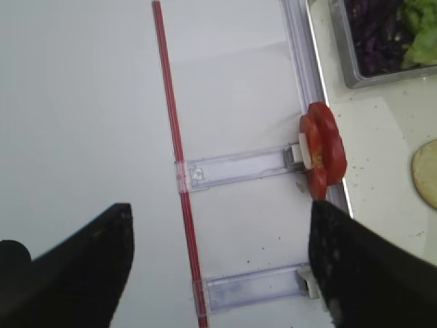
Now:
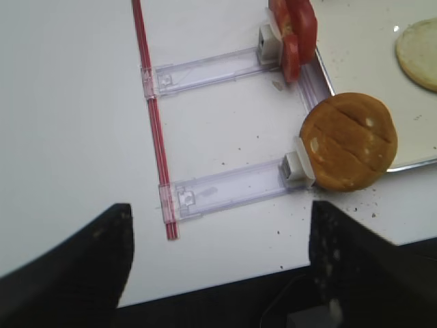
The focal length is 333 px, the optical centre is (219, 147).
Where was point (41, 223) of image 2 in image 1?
hidden
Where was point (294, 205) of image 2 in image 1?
[306, 306]
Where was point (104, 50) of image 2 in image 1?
[138, 135]
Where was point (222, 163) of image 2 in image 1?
[248, 261]
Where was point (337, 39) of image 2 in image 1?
[360, 145]
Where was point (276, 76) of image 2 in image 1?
[300, 178]
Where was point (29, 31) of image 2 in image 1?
[62, 107]
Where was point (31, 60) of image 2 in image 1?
[67, 141]
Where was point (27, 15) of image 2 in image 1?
[57, 87]
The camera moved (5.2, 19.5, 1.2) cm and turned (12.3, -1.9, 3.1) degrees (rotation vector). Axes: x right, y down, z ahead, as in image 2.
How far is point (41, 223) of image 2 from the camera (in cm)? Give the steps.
Match in image 1: hidden, so can't triangulate
Estimated depth ≈ 33.4 cm
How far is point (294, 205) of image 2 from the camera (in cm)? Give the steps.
Match in image 1: (306, 306)
Lens distortion: small
Corrected for the turn = (306, 306) rotated by (-12.3, 1.9, -3.1) degrees = (343, 401)
Parallax in y = 401 - 205 = 196 px
Pixels from centre = 401 - 147 = 254 px
Depth = (focal length · move down - pixels from centre · move ahead) / parallax = (333 · 19.5 - 254 · 1.2) / 196 = (6493.5 - 304.8) / 196 = 6188.7 / 196 = 31.6 cm
